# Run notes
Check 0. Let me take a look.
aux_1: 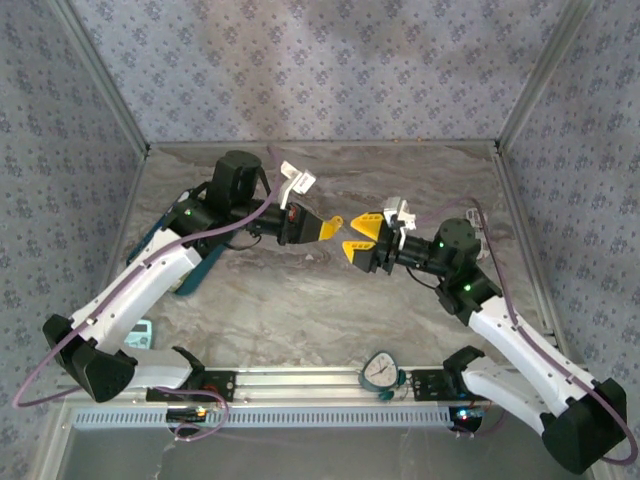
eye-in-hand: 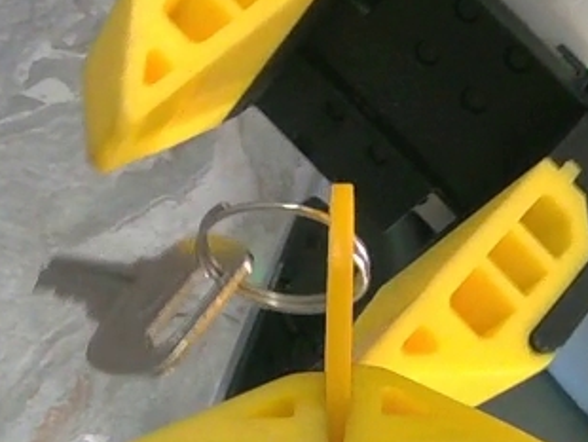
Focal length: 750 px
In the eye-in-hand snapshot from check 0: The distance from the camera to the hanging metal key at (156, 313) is 49.9 centimetres.
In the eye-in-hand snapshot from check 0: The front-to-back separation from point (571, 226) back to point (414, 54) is 2.9 centimetres.
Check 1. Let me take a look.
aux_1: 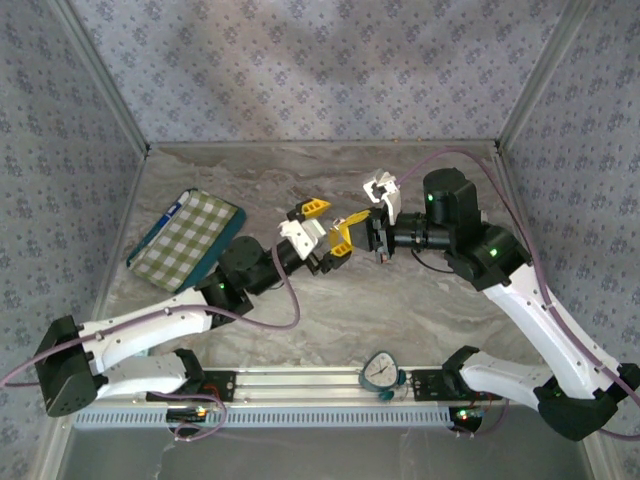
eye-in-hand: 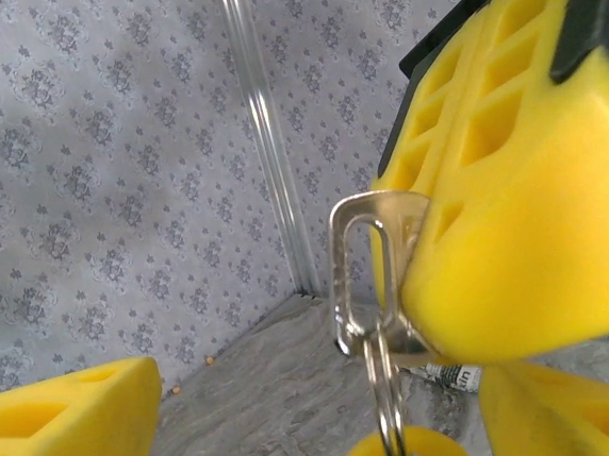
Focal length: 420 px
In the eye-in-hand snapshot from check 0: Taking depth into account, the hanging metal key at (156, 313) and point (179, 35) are 38.6 centimetres apart.
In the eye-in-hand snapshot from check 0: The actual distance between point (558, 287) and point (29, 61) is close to 44.5 centimetres.
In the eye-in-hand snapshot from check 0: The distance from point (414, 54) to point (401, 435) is 11.8 centimetres.
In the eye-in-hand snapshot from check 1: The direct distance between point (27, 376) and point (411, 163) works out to 63.8 centimetres.
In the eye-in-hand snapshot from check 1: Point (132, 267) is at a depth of 65.4 centimetres.
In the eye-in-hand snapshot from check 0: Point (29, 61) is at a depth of 50.2 centimetres.
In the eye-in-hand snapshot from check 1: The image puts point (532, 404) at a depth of 7.0 centimetres.
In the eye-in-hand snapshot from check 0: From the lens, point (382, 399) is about 8.4 centimetres away.
